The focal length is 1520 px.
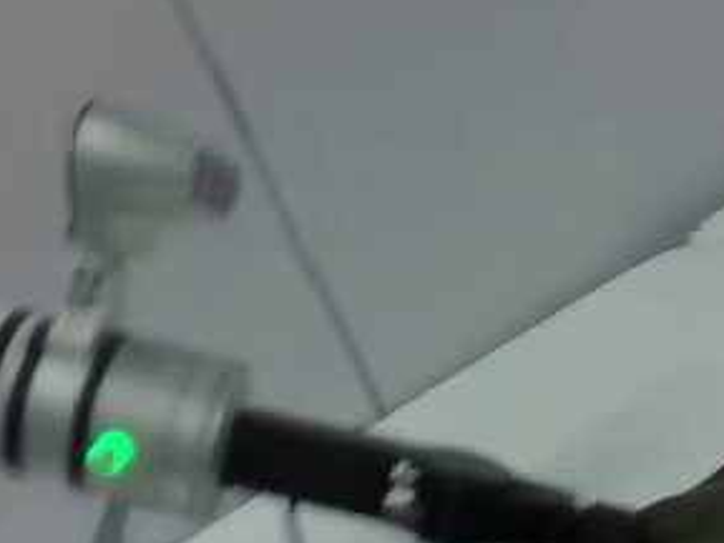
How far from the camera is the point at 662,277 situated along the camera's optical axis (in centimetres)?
88.7

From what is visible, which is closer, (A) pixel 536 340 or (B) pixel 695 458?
(B) pixel 695 458

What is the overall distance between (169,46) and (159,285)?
0.423 feet

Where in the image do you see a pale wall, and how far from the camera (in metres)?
[471, 1], 0.898 metres

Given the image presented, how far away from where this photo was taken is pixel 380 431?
2.852 ft

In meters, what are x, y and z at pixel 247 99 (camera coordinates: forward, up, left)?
(0.851, 0.095, 0.063)

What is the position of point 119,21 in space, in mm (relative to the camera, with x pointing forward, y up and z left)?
(822, 132, 128)

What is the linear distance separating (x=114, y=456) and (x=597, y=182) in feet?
1.594

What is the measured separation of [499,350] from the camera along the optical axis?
0.911 metres

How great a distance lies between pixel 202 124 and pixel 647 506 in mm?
381

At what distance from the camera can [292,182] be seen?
864 millimetres

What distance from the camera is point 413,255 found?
89.5cm

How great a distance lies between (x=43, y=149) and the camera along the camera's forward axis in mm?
812

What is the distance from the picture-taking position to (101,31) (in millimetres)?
819

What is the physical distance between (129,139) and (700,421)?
281mm

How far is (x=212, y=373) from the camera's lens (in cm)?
54.5

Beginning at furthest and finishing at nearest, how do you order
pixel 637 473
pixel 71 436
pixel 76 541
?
pixel 76 541
pixel 637 473
pixel 71 436

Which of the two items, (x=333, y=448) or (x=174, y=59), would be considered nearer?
(x=333, y=448)
